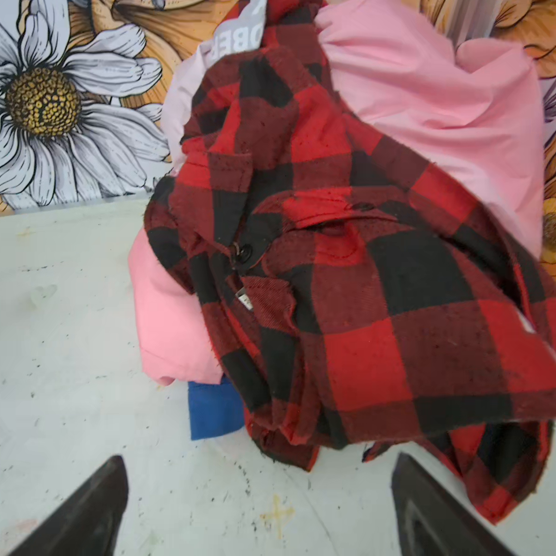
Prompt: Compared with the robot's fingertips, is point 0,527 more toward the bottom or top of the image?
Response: bottom

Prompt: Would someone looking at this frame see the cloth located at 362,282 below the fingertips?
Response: no

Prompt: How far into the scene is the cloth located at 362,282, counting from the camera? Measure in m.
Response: 0.159 metres

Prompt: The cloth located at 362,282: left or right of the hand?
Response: right

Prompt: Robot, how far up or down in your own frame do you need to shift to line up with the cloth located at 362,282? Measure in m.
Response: 0.020 metres up

